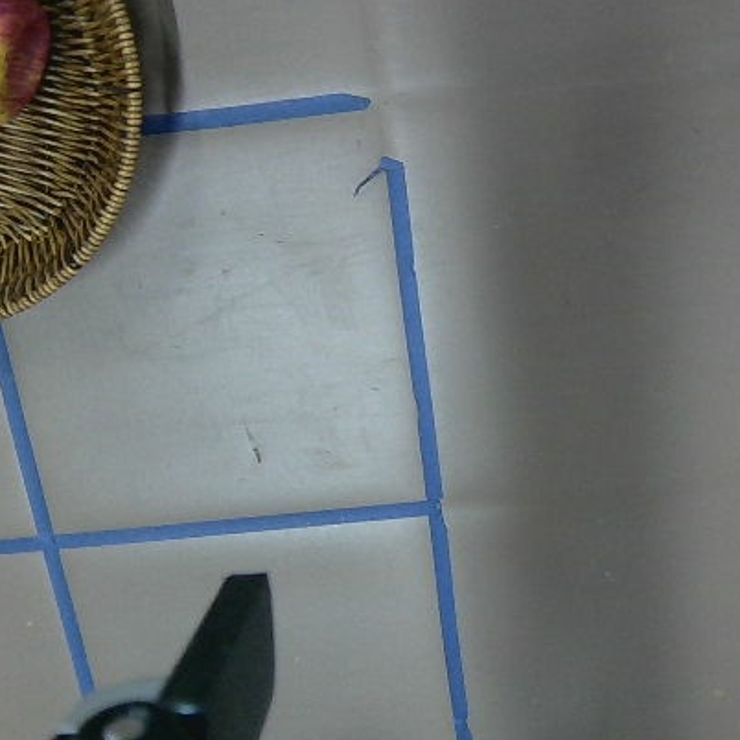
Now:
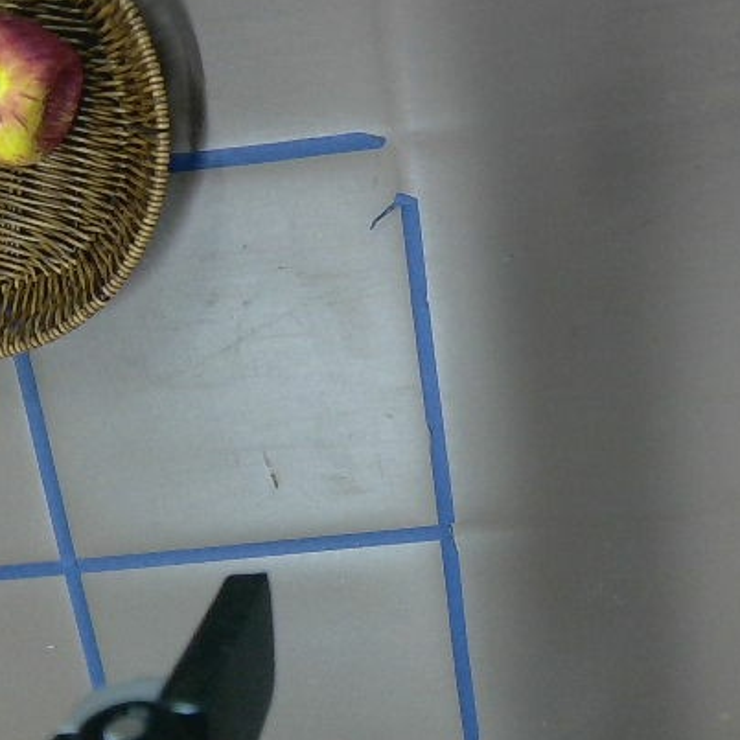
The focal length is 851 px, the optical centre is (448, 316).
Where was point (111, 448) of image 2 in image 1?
[88, 422]
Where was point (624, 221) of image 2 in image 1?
[620, 187]
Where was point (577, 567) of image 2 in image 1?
[568, 544]
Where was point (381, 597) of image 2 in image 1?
[368, 574]
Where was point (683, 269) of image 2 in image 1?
[681, 237]
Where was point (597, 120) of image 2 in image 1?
[591, 80]
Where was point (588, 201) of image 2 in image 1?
[581, 166]
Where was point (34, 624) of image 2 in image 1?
[12, 601]
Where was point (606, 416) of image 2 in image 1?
[599, 390]
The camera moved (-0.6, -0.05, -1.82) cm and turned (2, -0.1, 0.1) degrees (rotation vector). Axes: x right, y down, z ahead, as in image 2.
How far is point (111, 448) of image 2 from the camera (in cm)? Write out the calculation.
In image 1: (88, 422)
Lens distortion: small
Without the rotation = (88, 422) rotated by (-2, 0.1, -0.1) degrees = (88, 453)
Shift in x = 88 − 111 = -23 px
Pixels from centre = 88 − 448 = -360 px
Depth = (focal length × move right − pixels from centre × move ahead) / shift = (851 × (-0.6) − (-360) × (-1.82)) / (-23) = (-510.6 − 655.2) / (-23) = -1165.8 / (-23) = 50.7 cm
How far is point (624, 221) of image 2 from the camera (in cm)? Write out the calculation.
In image 1: (620, 187)
Lens distortion: small
Without the rotation = (620, 187) rotated by (-2, 0.1, -0.1) degrees = (621, 217)
Shift in y = 217 − 221 = -4 px, too small to triangulate
Estimated depth ≈ 48.1 cm
